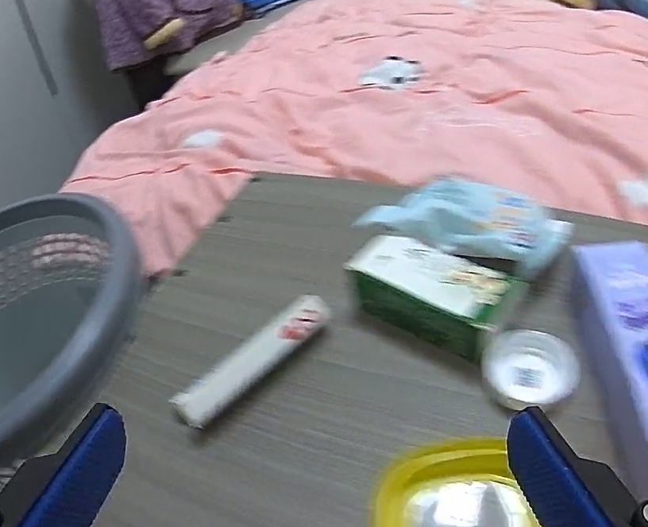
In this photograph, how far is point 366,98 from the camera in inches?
24.77

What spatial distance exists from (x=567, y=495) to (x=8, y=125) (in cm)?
156.9

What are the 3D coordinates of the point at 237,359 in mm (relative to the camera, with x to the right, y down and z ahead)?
(-41, 46, 227)

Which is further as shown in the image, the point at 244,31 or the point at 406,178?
the point at 244,31

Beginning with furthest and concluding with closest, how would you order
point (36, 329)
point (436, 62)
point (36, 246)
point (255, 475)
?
point (436, 62) > point (36, 329) > point (36, 246) > point (255, 475)

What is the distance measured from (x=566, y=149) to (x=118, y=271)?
17.87 inches

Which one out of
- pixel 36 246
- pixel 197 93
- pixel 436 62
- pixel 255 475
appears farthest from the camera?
pixel 197 93

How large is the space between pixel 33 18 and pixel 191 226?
1224mm

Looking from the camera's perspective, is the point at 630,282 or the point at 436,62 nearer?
the point at 630,282

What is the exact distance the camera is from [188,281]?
11.97 inches

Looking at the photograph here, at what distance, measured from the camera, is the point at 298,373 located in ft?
0.785

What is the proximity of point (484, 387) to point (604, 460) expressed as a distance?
68mm

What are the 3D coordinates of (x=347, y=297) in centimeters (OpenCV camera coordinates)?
(1.3, 1.9, 27.1)

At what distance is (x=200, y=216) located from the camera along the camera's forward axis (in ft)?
1.764

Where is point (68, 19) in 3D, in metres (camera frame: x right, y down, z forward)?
(-0.843, -0.815, 1.312)

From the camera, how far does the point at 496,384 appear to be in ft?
0.678

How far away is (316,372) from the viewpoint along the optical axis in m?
0.238

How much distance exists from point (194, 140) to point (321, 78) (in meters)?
0.229

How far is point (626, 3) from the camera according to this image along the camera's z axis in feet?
2.856

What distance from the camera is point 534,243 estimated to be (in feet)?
0.761

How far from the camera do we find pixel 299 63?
792mm

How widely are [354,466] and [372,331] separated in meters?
0.076

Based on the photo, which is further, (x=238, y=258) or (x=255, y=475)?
(x=238, y=258)
